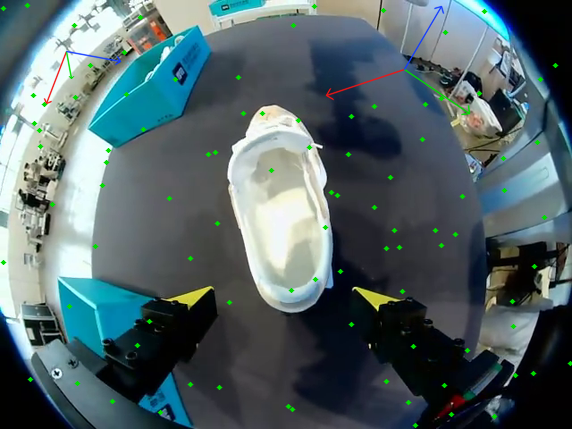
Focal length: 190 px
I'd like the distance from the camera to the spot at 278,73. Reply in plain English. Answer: 35.0 centimeters from the camera.
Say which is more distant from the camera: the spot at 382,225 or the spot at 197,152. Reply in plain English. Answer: That would be the spot at 197,152.
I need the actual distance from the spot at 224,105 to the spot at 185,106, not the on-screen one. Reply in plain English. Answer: Estimated: 12.7 centimeters.
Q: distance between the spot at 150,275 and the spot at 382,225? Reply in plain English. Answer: Roughly 41.1 centimeters in a straight line.
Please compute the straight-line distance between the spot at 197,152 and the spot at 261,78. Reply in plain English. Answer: Somewhere around 23.4 centimeters.
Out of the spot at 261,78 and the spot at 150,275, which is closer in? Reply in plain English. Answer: That would be the spot at 150,275.
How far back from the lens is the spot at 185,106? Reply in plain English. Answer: Roughly 36.7 centimeters from the viewpoint.
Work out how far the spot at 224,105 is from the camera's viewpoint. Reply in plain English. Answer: Approximately 34.4 centimeters.
